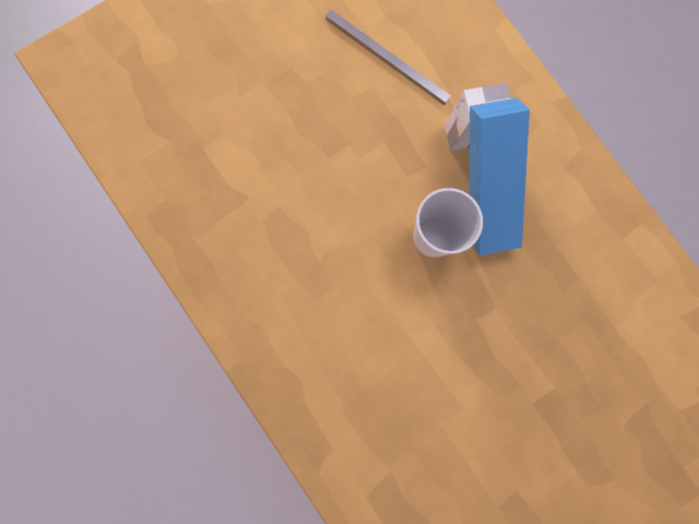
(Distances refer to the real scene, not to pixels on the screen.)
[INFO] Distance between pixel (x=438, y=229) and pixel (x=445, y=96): 183 mm
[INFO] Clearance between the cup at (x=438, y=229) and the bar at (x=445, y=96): 154 mm
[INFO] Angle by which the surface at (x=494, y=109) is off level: 46°
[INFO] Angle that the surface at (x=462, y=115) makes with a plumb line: 0°
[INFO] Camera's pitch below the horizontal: 81°
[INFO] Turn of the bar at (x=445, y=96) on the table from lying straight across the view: 37°
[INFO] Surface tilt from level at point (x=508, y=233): 43°
